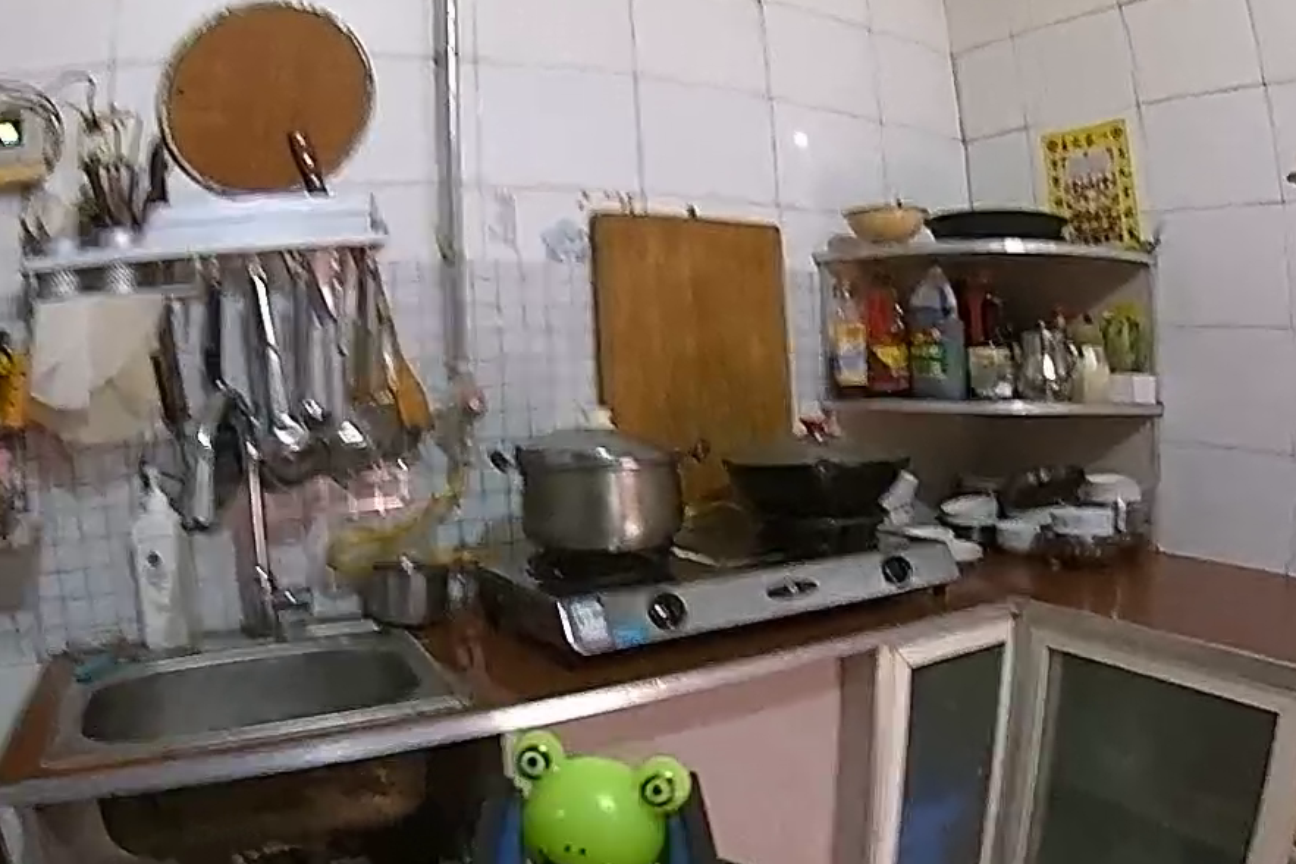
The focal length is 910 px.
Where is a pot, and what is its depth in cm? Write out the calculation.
Position in the image: (596, 492)
Edges: (521, 524), (678, 457)
Apparent span = √((678 − 521)² + (524 − 457)²) = 171 px
Physical span ≈ 24.3 cm
Depth = focal length × physical span / apparent span = 910 × 24.3 / 171 = 129.3 cm
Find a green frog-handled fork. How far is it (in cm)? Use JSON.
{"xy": [596, 816], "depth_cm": 10.4}
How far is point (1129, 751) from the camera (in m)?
1.217
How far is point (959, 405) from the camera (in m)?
1.658
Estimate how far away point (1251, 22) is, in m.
1.174
